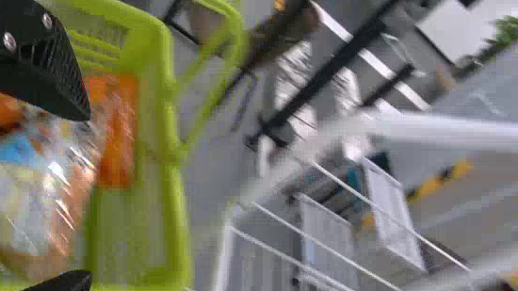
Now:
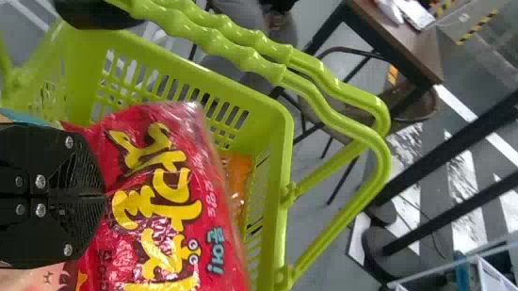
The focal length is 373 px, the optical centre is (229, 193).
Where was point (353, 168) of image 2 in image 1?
[252, 96]
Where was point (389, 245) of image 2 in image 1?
hidden
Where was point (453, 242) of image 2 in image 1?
[343, 151]
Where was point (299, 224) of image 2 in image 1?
[208, 153]
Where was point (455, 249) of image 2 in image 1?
[344, 156]
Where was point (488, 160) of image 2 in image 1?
[365, 76]
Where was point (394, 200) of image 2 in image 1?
[291, 121]
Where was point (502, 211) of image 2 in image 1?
hidden
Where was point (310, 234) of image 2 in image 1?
[219, 161]
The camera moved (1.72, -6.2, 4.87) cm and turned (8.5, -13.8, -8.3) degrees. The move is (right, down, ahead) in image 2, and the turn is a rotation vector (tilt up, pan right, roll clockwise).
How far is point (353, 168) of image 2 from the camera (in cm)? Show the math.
Same point in image 1: (252, 96)
Lens distortion: small
Without the rotation = (252, 96) rotated by (-8.5, 13.8, 8.3) degrees = (354, 161)
Shift in y = 161 − 168 = -7 px, too small to triangulate
Estimated depth ≈ 251.1 cm
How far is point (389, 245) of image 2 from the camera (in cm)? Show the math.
Same point in image 1: hidden, so can't triangulate
Estimated depth ≈ 203.5 cm
